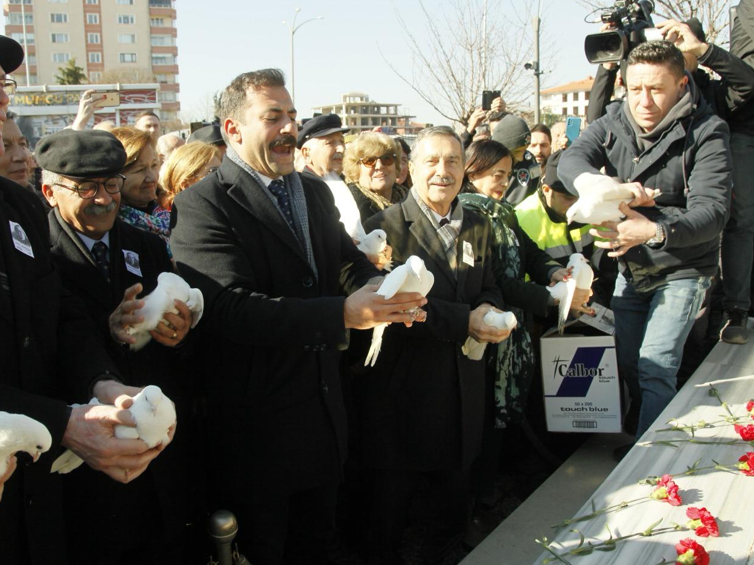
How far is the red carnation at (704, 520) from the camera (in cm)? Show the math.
Endpoints: (686, 523), (718, 523)
Actual size: about 9.9 cm
Size in pixels = 718 - 686 = 32 px
Focal length: about 630 px
Depth = focal length * actual size / size in pixels = 630 * 9.9 / 32 = 194.9 cm
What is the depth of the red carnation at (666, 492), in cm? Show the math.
Endpoints: (649, 495), (680, 495)
Actual size: about 10.7 cm
Size in pixels = 680 - 649 = 31 px
Depth = focal length * actual size / size in pixels = 630 * 10.7 / 31 = 217.5 cm
